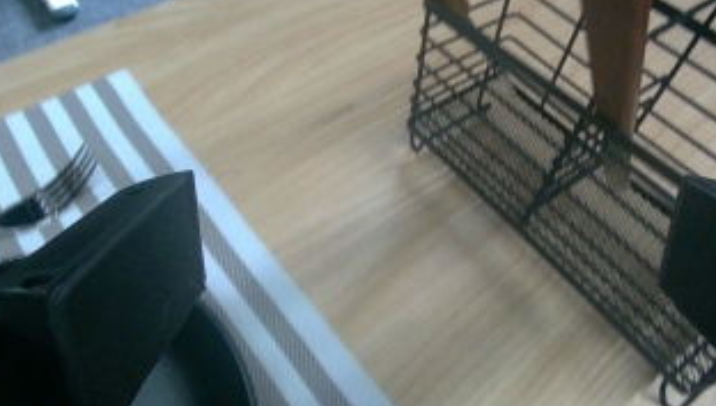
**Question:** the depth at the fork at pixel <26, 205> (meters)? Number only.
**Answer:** 0.30

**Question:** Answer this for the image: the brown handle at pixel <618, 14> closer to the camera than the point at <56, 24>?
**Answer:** Yes.

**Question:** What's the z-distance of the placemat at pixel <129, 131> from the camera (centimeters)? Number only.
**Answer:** 34

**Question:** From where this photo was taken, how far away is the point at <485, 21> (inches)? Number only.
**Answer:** 16

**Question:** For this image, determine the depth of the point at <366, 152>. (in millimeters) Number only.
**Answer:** 328

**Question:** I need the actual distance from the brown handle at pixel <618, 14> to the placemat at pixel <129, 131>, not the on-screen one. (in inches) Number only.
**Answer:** 12

